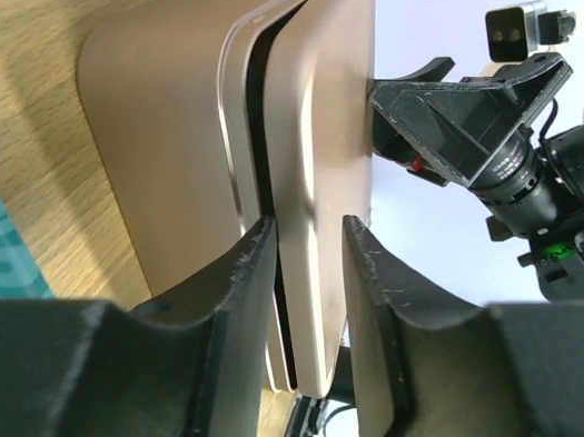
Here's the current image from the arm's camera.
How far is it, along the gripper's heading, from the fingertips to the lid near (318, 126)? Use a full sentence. Measured along the approach axis, the fingertips are short of the lid near (318, 126) by 2.0 cm.
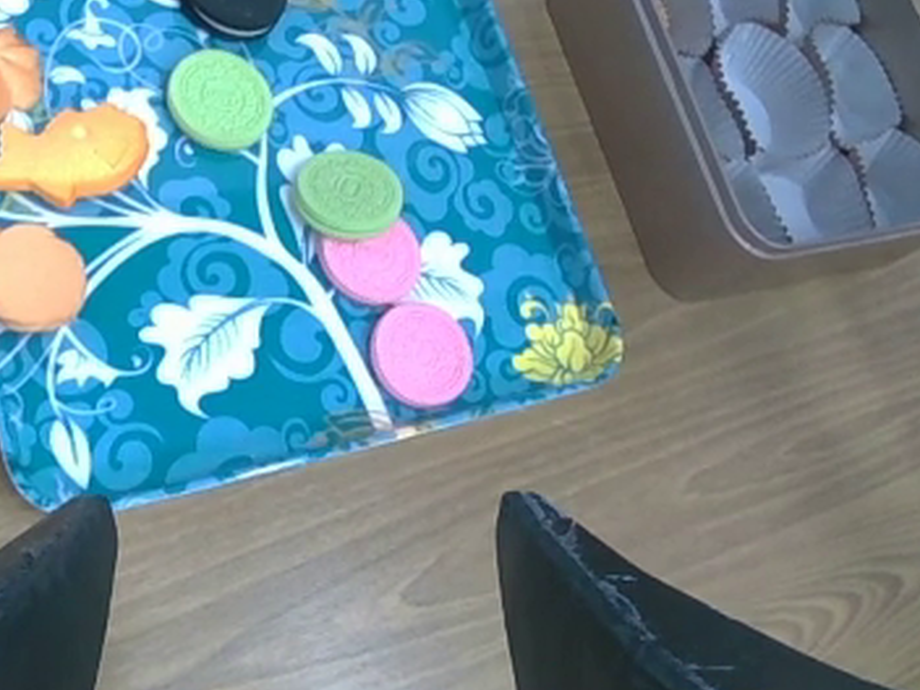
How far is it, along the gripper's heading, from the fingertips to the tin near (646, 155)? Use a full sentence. Measured along the approach axis, the fingertips are short of the tin near (646, 155) by 30.5 cm.
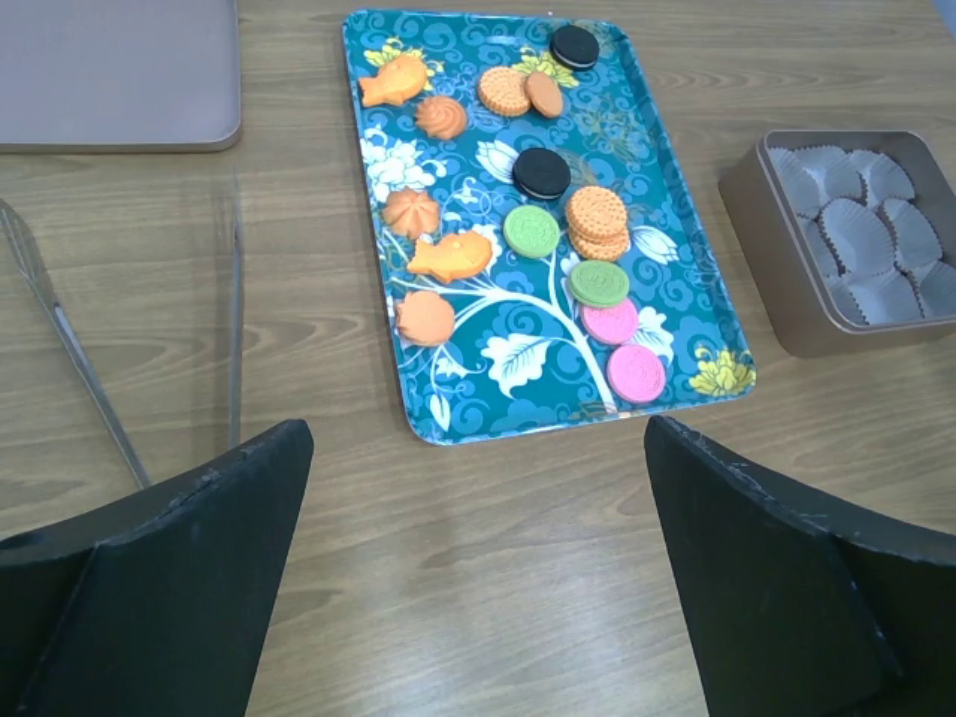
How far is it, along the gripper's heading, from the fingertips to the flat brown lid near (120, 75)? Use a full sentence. Measured along the approach axis, the fingertips are short of the flat brown lid near (120, 75) by 34.8 cm.
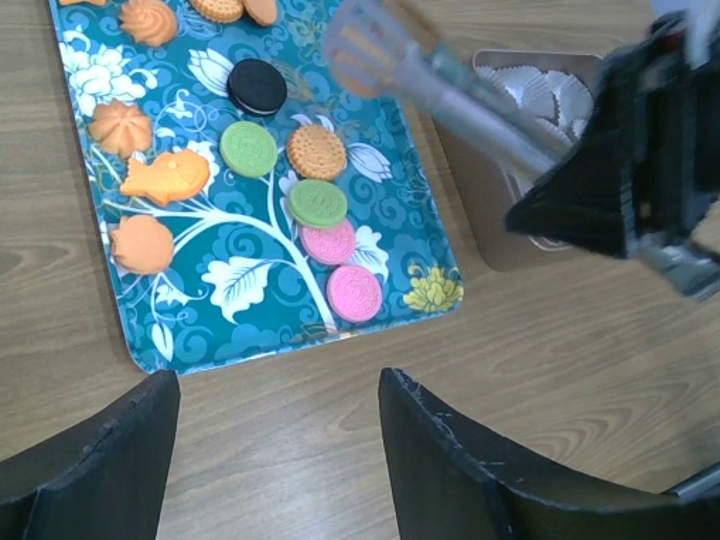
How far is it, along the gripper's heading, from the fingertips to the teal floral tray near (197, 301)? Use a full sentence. Measured along the approach axis, the fingertips are short of the teal floral tray near (197, 301) by 16.1 cm.
